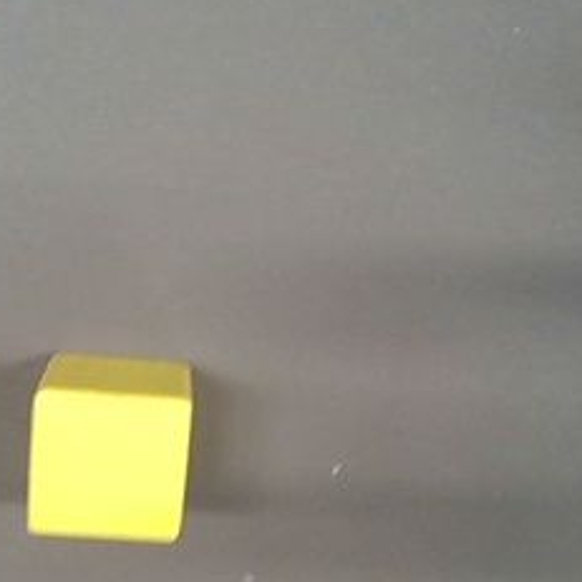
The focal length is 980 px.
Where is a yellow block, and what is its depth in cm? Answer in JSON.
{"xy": [112, 422], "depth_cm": 31.0}
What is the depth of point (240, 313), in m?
0.350
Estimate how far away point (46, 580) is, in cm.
37.7
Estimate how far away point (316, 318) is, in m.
0.352
